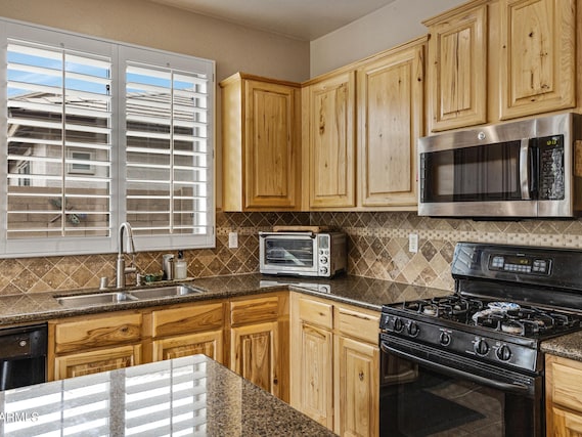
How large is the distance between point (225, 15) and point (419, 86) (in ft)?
5.19

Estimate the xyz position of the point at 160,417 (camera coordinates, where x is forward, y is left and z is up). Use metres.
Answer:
(1.04, 0.28, -0.43)

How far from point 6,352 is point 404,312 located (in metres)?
1.78

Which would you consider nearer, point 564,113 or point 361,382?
point 564,113

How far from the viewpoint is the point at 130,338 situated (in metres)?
2.51

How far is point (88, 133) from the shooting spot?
2.94 metres

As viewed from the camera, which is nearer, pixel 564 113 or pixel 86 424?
pixel 86 424

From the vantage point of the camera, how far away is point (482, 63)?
2251 millimetres

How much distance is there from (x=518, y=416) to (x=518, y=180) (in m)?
0.95

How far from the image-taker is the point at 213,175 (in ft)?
11.2

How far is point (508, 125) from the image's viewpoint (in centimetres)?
211

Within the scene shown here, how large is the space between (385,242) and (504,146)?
1.24 metres

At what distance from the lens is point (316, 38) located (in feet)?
12.7

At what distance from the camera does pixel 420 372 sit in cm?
210

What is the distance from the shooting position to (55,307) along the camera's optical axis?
237 cm

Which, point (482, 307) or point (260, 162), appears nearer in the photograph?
point (482, 307)

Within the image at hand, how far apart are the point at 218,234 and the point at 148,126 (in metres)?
0.88

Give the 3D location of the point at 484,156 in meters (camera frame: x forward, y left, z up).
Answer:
(2.23, -0.89, 0.29)

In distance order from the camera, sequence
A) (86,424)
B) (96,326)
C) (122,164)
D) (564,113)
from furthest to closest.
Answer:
1. (122,164)
2. (96,326)
3. (564,113)
4. (86,424)

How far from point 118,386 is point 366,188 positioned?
6.65ft

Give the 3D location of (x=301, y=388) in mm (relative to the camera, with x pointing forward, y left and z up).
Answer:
(2963, -63, -1039)

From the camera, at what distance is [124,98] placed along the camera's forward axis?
10.0 ft

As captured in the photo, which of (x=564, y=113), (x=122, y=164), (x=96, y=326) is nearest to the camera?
(x=564, y=113)
